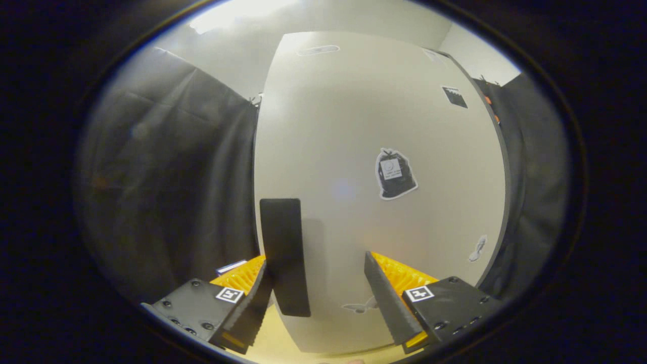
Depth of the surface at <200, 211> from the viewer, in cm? Depth: 50.5 centimetres.
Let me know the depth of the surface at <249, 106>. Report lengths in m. About 0.776 metres.
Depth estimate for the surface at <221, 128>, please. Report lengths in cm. The depth is 59.2 centimetres.
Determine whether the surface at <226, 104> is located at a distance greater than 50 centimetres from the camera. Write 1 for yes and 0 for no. 1
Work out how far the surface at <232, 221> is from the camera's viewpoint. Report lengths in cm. Its depth is about 67.3 centimetres.
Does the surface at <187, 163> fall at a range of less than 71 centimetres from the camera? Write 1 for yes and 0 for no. 1
